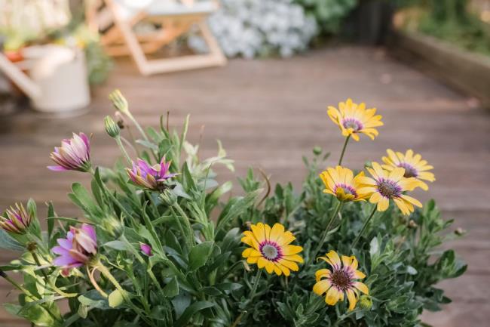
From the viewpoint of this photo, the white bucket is 268 cm away.
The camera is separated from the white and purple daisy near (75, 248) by 70 cm.
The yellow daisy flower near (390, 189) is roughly 7 cm across.
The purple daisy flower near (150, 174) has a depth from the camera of 77 cm.
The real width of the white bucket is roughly 24 cm.
